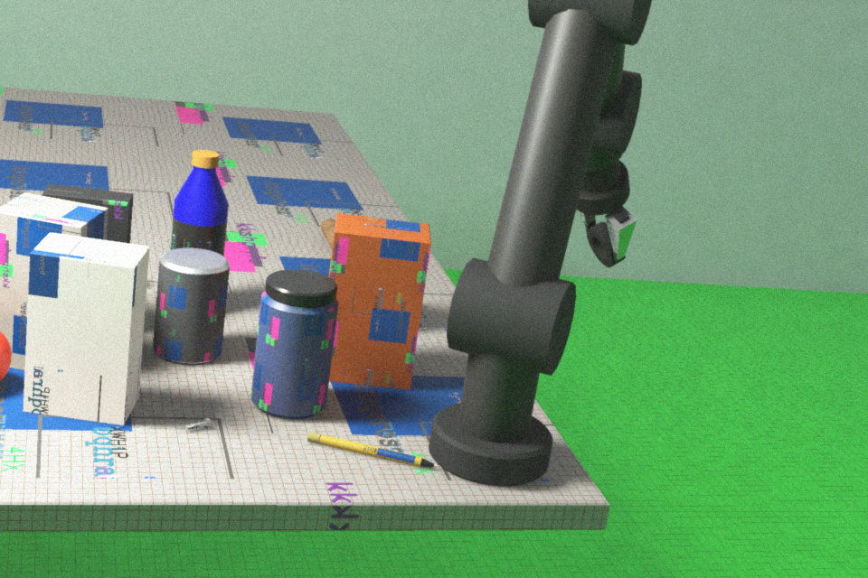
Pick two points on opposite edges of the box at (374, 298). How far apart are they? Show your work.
Actual span ~ 18.1 cm
Endpoints: (364, 385), (385, 218)
Apparent span = sqrt((385 - 364)**2 + (385 - 218)**2) = 168 px
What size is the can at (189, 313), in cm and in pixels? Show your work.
Actual span ~ 12.4 cm
Endpoints: (186, 363), (195, 248)
Apparent span = sqrt((195 - 186)**2 + (363 - 248)**2) = 115 px
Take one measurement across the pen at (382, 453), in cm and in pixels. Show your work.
Actual span ~ 13.1 cm
Endpoints: (307, 436), (437, 466)
Apparent span = sqrt((437 - 307)**2 + (466 - 436)**2) = 133 px
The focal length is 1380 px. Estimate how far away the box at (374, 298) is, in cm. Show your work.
Distance = focal length * actual span / apparent span = 1380 * 18.1 / 168 = 148.7 cm
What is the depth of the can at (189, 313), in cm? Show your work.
Distance = focal length * actual span / apparent span = 1380 * 12.4 / 115 = 148.8 cm
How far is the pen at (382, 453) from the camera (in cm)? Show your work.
Distance = focal length * actual span / apparent span = 1380 * 13.1 / 133 = 135.9 cm
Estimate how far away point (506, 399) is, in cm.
130.5
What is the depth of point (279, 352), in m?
1.357
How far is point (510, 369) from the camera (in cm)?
129.5
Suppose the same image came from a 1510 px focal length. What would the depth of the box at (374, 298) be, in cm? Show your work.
Distance = focal length * actual span / apparent span = 1510 * 18.1 / 168 = 162.7 cm
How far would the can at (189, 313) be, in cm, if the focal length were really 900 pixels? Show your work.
Distance = focal length * actual span / apparent span = 900 * 12.4 / 115 = 97.0 cm
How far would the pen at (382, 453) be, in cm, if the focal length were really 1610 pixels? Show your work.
Distance = focal length * actual span / apparent span = 1610 * 13.1 / 133 = 158.6 cm
